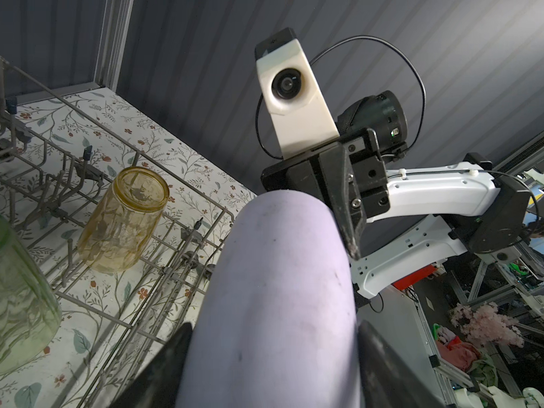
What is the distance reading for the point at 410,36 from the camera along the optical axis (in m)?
0.499

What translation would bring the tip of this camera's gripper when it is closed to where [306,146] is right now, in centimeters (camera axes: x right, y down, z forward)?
(2.5, -9.2, 8.2)

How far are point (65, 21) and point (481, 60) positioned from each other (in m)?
0.899

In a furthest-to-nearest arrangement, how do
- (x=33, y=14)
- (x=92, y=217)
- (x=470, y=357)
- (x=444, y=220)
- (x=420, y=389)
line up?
1. (x=470, y=357)
2. (x=33, y=14)
3. (x=444, y=220)
4. (x=92, y=217)
5. (x=420, y=389)

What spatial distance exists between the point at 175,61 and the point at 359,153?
0.620 metres

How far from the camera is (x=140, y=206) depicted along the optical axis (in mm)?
264

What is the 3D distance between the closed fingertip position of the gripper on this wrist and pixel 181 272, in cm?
37.9

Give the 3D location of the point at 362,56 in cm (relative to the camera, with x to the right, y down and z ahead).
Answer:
(21.2, -32.4, 53.2)

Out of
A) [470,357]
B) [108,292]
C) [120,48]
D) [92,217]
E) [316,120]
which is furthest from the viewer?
[470,357]

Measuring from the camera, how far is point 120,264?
333 mm

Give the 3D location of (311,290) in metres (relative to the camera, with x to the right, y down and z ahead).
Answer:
(0.014, 0.028, 0.079)

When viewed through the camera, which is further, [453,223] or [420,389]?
[453,223]

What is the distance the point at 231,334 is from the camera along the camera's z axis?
0.225ft

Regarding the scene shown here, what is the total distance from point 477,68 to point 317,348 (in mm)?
710

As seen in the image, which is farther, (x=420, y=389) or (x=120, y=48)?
(x=120, y=48)

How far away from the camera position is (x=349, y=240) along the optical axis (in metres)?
0.135

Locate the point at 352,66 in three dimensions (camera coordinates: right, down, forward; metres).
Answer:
(0.194, -0.310, 0.546)

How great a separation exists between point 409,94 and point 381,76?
8.2 cm

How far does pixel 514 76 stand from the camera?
1.656ft

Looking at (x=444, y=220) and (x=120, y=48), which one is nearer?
(x=444, y=220)

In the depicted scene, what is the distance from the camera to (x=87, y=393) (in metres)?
0.270

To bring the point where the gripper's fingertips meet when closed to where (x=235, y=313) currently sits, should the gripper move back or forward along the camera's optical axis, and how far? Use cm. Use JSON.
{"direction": "back", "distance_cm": 2.3}

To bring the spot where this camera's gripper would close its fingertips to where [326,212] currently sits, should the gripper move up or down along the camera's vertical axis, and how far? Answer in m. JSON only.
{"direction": "up", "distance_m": 0.046}

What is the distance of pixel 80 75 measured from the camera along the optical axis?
58.8 centimetres

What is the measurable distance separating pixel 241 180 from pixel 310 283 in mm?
702

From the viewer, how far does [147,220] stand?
280mm

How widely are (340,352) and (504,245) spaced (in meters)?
0.409
